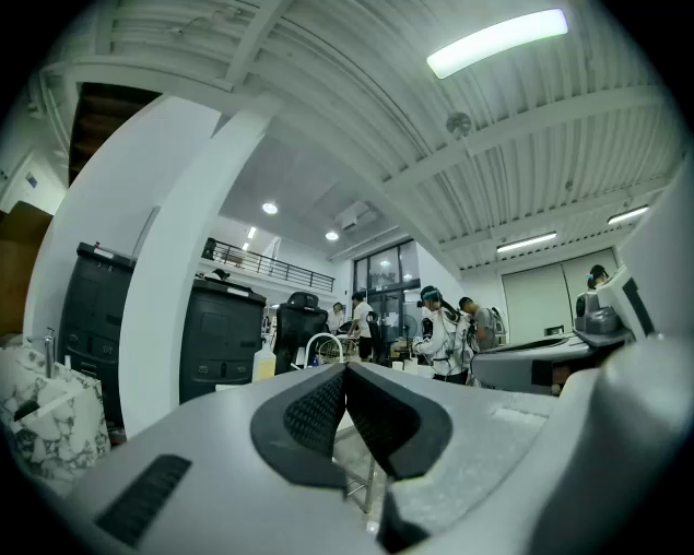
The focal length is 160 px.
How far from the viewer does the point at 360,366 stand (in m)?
0.10

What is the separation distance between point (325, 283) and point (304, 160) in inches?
207.76

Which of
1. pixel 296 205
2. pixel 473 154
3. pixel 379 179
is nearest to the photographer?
pixel 473 154

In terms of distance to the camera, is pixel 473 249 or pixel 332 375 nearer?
pixel 332 375

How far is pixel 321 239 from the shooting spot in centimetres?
675.7

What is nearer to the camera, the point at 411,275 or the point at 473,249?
the point at 473,249

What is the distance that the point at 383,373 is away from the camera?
0.09 m

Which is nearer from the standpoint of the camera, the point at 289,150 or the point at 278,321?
the point at 278,321

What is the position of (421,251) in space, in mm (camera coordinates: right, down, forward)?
(2470, -860, 5195)

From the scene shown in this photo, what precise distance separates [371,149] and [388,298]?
5.17m

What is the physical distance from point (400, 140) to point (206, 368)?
2378 mm

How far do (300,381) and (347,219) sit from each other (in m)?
5.90

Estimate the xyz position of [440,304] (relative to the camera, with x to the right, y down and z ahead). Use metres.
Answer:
(0.841, 0.238, 1.353)

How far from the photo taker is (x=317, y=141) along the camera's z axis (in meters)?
1.22

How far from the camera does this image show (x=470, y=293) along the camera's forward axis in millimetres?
3847

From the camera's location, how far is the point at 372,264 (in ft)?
23.21

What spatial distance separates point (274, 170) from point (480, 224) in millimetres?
4842

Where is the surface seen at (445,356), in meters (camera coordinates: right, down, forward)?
(0.829, 0.666, 1.191)

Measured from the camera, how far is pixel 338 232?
248.59 inches

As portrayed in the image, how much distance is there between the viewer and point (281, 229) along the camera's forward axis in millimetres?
6142

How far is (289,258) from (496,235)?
6.63 meters

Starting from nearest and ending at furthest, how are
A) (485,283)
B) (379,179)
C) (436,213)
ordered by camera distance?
(379,179) → (436,213) → (485,283)

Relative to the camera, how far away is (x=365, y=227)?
5977 millimetres
